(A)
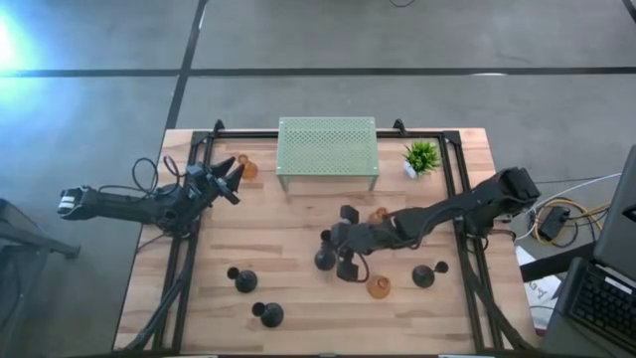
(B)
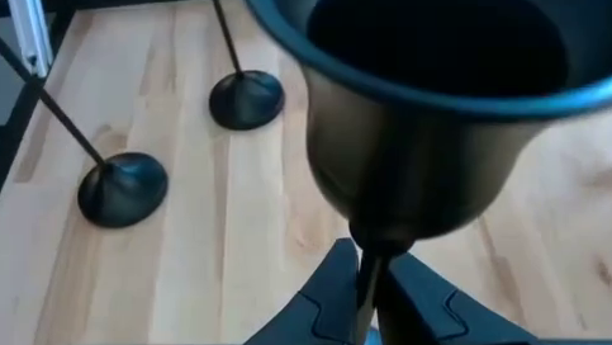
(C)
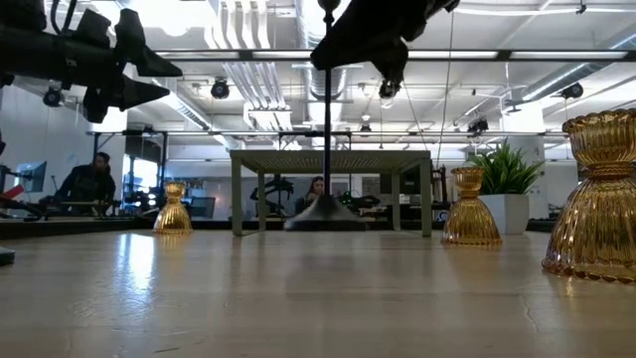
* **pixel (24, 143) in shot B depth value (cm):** 38
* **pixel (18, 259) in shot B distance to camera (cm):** 31
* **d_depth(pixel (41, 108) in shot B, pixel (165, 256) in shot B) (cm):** 10
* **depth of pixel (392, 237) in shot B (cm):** 7
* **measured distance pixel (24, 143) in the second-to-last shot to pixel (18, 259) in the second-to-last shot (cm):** 12
